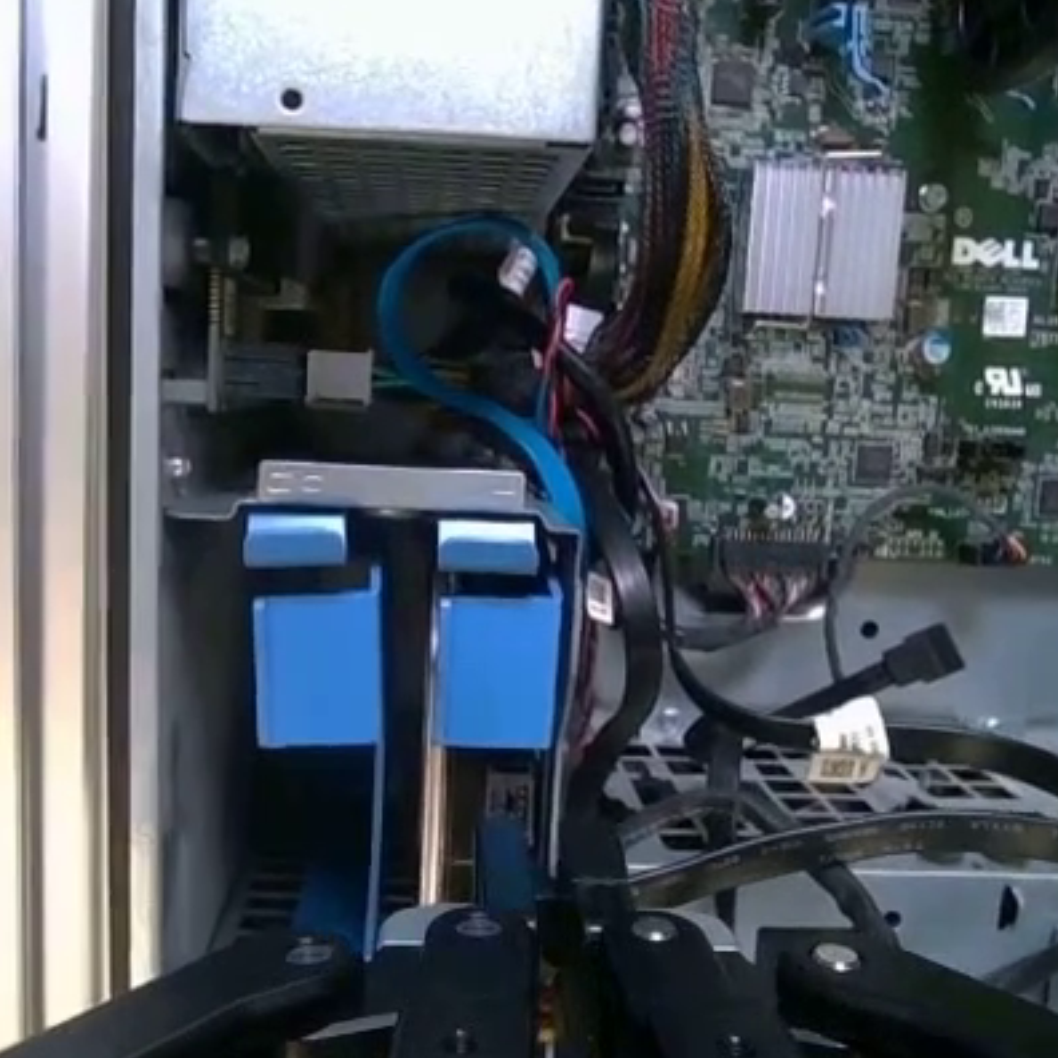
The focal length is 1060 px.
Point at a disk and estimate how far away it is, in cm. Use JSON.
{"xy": [498, 645], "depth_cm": 17.8}
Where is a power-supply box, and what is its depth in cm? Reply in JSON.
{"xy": [391, 4], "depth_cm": 15.4}
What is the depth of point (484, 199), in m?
0.20
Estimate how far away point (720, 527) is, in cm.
31.4
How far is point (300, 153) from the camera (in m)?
0.17
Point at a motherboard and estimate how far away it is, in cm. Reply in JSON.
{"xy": [989, 337], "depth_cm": 30.8}
